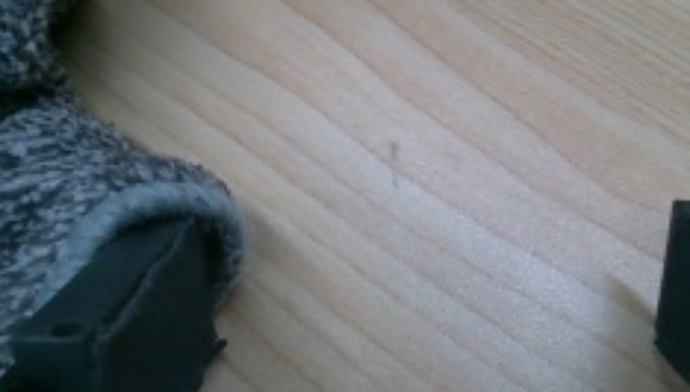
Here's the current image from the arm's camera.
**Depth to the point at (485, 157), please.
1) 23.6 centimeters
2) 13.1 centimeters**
2

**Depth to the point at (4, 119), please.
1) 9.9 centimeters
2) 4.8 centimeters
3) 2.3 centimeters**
1

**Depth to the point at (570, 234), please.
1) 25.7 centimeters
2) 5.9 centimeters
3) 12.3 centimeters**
3

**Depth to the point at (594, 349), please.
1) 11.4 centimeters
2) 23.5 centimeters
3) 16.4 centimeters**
1

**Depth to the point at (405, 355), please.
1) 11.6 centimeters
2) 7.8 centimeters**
1

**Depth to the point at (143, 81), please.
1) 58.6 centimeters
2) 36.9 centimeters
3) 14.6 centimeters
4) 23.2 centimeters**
3

